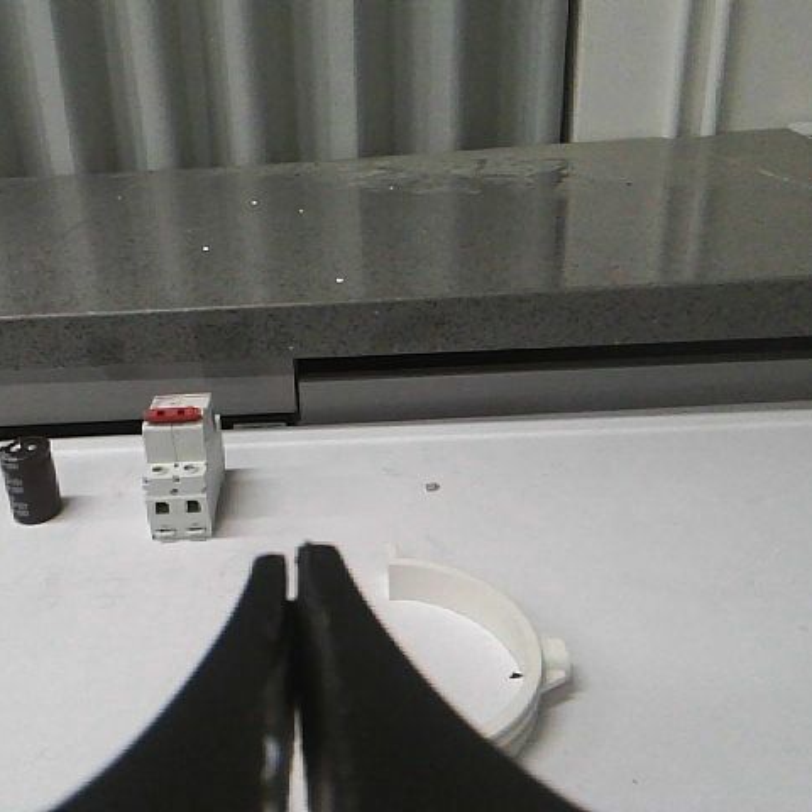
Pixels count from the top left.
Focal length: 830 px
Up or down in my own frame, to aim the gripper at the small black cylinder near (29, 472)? Down
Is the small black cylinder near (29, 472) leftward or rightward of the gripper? Left
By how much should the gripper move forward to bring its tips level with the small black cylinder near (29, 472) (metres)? About 0.342 metres
